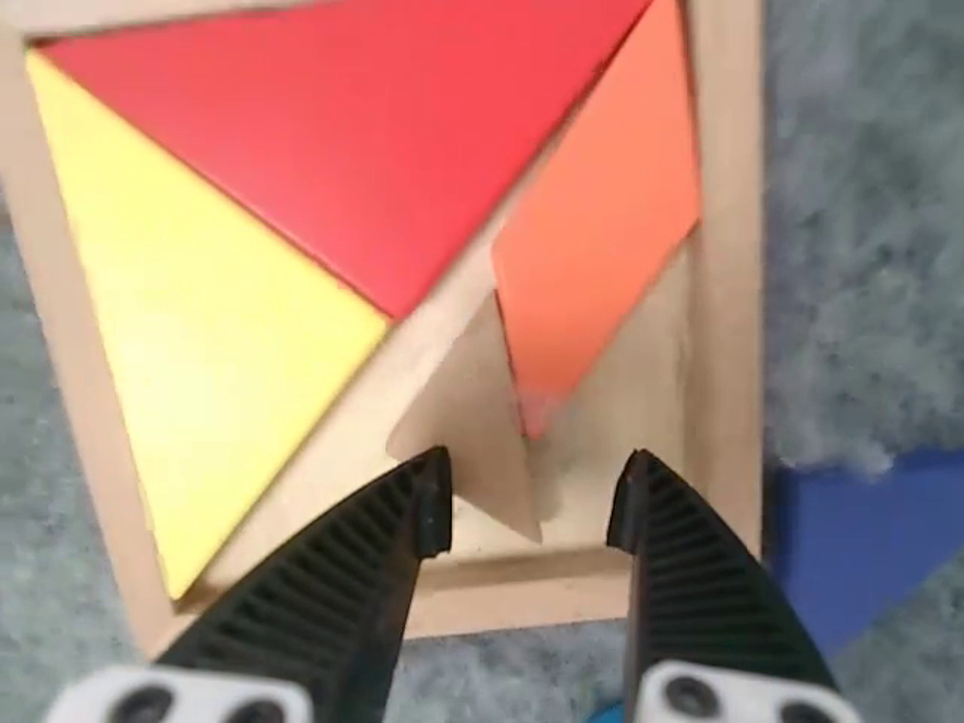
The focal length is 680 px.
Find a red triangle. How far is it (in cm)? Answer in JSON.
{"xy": [348, 122], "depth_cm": 11.5}
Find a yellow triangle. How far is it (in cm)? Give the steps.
Location: (183, 333)
Edge pixels: (99, 326), (320, 267)
Size in pixels = √((320 − 99)² + (326 − 267)²) = 229 px
Actual size ≈ 4.2 cm
Distance from the camera = focal length × actual size / size in pixels = 680 × 4.2 / 229 = 12.5 cm
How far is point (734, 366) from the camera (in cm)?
12.3
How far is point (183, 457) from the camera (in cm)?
13.1
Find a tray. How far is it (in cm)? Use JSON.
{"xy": [723, 302], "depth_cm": 12.0}
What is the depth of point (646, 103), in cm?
11.4
